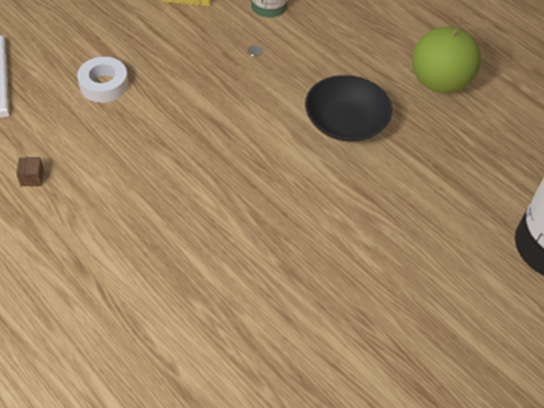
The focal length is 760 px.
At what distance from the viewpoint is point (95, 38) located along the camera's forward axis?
3.196 feet

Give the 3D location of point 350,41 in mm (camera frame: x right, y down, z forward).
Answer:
(102, -212, 993)

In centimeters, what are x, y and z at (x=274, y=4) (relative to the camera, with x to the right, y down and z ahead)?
(0.4, -26.1, 99.6)

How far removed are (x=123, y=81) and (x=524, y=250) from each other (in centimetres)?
49.3

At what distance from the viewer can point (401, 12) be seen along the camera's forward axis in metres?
1.031

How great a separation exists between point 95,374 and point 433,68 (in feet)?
1.671

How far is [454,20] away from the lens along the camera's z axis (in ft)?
3.367

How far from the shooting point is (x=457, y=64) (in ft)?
2.915

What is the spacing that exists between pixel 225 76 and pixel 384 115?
0.204 meters

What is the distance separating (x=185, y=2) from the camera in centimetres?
101.7

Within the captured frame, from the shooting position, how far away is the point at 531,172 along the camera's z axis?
87.9cm

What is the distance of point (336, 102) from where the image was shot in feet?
3.025

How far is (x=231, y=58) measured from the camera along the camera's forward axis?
964 millimetres

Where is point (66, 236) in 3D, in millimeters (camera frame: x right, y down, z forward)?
(-216, 34, 799)

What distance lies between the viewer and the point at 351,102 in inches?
36.35
